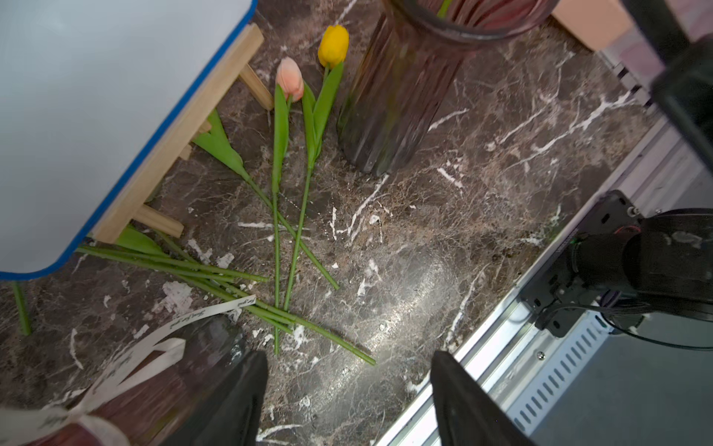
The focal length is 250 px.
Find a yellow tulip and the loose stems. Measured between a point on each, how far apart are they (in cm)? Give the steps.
Yellow tulip: at (334, 44), depth ≈ 30.3 cm
Loose stems: at (215, 275), depth ≈ 29.2 cm
Gap across the image ≈ 29.5 cm
Depth gap = 30.3 − 29.2 = 1.1 cm
Total distance = √(gap across the image² + depth gap²) = √(29.5² + 1.1²) = 29.5 cm
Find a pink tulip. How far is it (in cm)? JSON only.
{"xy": [289, 79], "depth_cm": 29.0}
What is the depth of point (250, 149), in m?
0.312
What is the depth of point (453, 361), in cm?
8.7
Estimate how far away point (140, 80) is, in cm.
19.4
